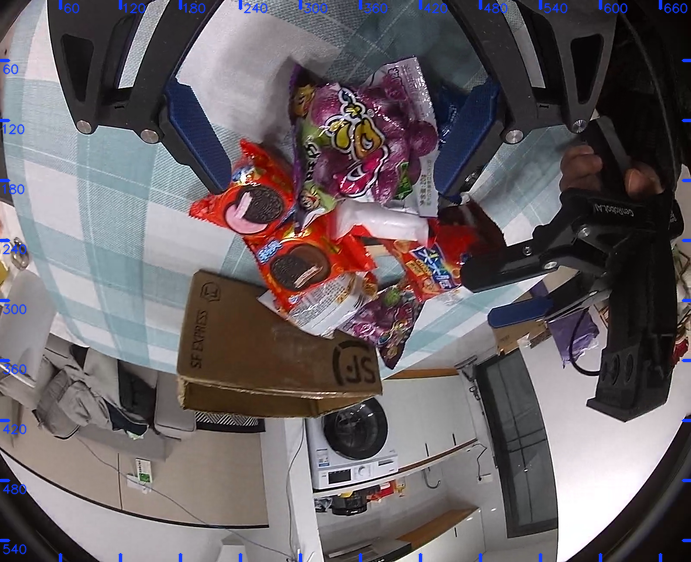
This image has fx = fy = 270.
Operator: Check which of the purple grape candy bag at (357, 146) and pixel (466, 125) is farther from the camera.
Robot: The purple grape candy bag at (357, 146).
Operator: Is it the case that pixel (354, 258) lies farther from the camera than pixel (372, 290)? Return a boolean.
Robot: False
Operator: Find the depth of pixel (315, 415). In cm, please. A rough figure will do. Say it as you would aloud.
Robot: Thirty-four centimetres.
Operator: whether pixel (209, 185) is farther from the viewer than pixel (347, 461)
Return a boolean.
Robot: False
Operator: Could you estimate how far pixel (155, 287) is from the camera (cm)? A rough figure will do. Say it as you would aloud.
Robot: Twenty-three centimetres.
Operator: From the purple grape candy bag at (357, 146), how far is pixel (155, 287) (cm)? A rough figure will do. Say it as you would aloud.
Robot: Twenty-four centimetres.
